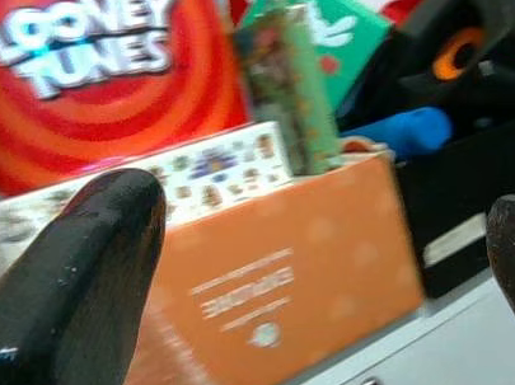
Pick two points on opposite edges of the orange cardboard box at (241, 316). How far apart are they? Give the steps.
Actual size ≈ 13.8 cm
Edge pixels: (191, 222), (278, 384)
Apparent size = sqrt((278 - 191)^2 + (384 - 222)^2) = 184 px
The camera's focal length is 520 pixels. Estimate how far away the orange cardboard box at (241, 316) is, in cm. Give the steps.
Distance = focal length * actual size / apparent size = 520 * 13.8 / 184 = 39.0 cm
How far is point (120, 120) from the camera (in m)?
0.389
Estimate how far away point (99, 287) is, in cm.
6.8
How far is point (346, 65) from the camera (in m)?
0.514
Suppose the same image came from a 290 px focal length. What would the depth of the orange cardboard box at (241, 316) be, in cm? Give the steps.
Distance = focal length * actual size / apparent size = 290 * 13.8 / 184 = 21.8 cm
